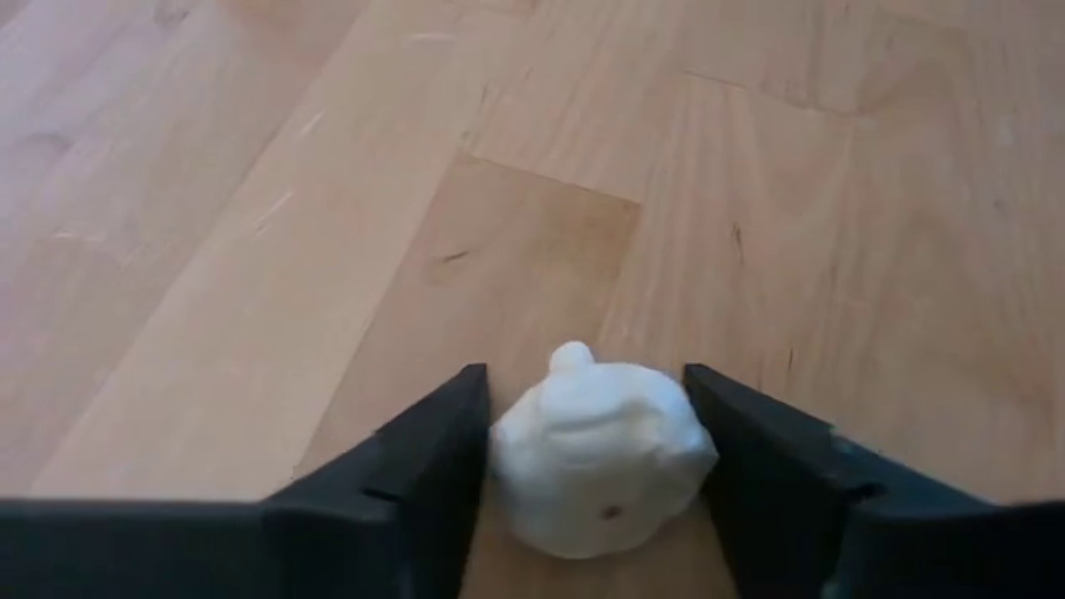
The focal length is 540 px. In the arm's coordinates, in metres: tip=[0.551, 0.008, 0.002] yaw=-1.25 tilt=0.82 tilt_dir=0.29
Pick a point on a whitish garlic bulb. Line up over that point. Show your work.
Whitish garlic bulb: at (601, 453)
Going straight down, the gripper lands at: (586, 398)
Error right in the picture ≈ -0.001 m
Error up in the picture ≈ -0.016 m
Picture right, in the arm's axes = (cos(yaw), sin(yaw)) = (cos(-1.25), sin(-1.25)) = (0.315, -0.949)
Picture up, in the arm's axes = (-sin(yaw), cos(yaw)) = (0.949, 0.315)
Move = error right * picture right + error up * picture up = -0.001 * (0.315, -0.949) + (-0.016) * (0.949, 0.315) = (-0.015, -0.004) m
New position = tip + move = (0.551, 0.008) + (-0.015, -0.004) = (0.536, 0.004) m
Length of the move = sqrt((-0.015)^2 + (-0.004)^2) = 0.016 m
Already lined up (within 0.02 m)? 0.016 < 0.02, so yes
